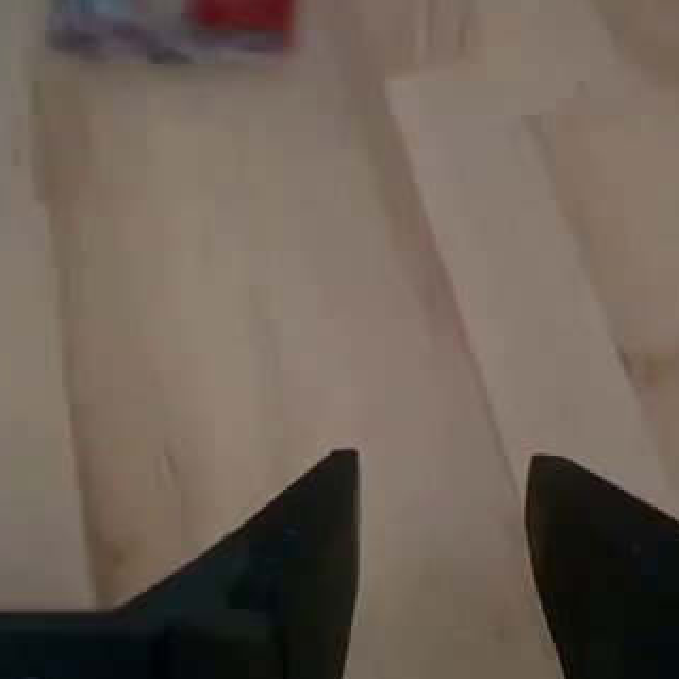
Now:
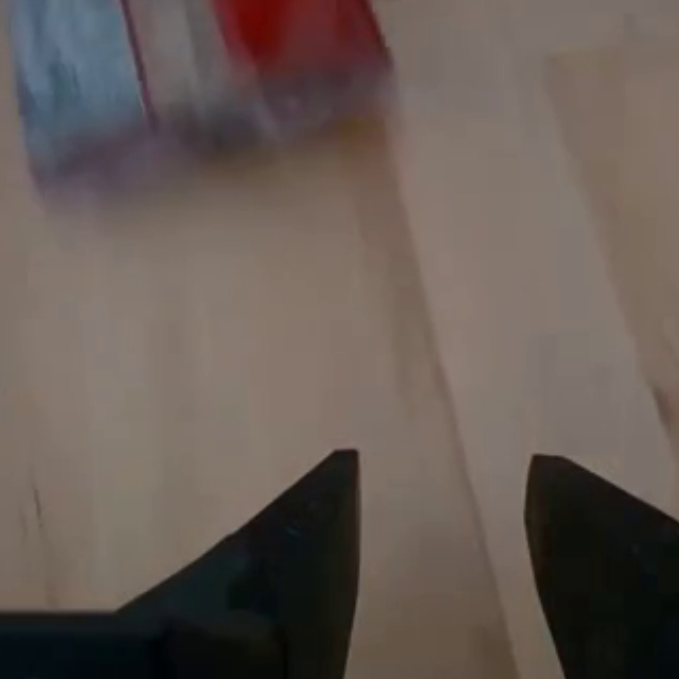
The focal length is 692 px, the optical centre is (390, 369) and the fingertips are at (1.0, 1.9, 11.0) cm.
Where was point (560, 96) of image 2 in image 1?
[537, 146]
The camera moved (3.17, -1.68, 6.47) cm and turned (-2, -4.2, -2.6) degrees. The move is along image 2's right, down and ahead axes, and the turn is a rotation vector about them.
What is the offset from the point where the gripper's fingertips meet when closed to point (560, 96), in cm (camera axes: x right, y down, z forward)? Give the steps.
Same point in image 1: (537, 146)
Lens distortion: small
Corrected for the turn = (537, 146) rotated by (2, 4.2, 2.6) degrees = (604, 123)
Disparity in x = 604 − 560 = 44 px
Pixels from centre = 604 − 390 = 214 px
Depth = (focal length × move right − pixels from centre × move ahead) / disparity = (692 × 3.17 − 214 × 6.47) / 44 = (2193.64 − 1384.58) / 44 = 809.06 / 44 = 18.4 cm
Right of the camera = (x − centre x) × depth / focal length = (560 − 390) × 18.4 / 692 = 4.5 cm
Down from the camera = (y − centre y) × depth / focal length = (96 − 369) × 18.4 / 692 = -7.3 cm
From the fingertips = (right, down, depth) − fingertips = (4.5, -7.3, 18.4) − (1.0, 1.9, 11.0) = (3.5, -9.2, 7.4) cm
Is that point where the fingertips would close? no
